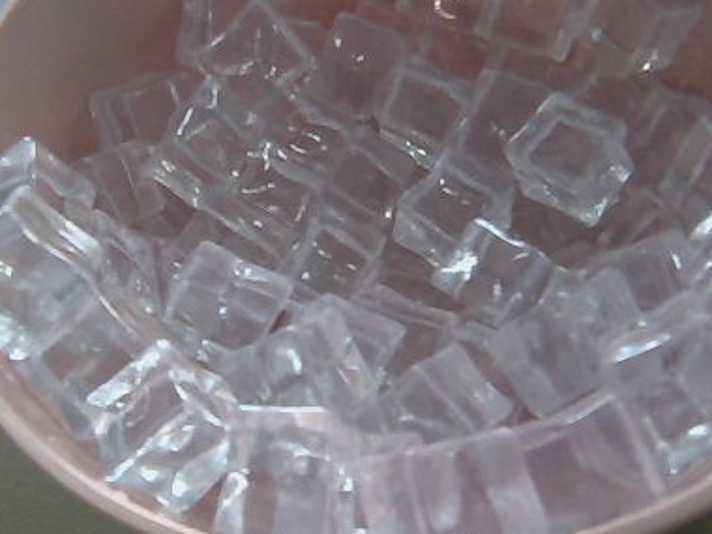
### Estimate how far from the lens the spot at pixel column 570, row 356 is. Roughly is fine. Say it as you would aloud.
seven inches

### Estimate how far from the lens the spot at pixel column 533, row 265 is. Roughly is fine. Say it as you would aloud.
eight inches

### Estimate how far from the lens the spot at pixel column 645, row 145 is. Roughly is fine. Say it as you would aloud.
eight inches

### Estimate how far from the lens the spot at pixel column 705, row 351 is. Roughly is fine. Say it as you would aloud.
six inches

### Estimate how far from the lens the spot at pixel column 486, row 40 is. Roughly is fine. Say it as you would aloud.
nine inches

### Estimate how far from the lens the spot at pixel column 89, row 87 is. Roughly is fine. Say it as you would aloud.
nine inches

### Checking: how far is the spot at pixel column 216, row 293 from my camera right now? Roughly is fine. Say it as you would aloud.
eight inches

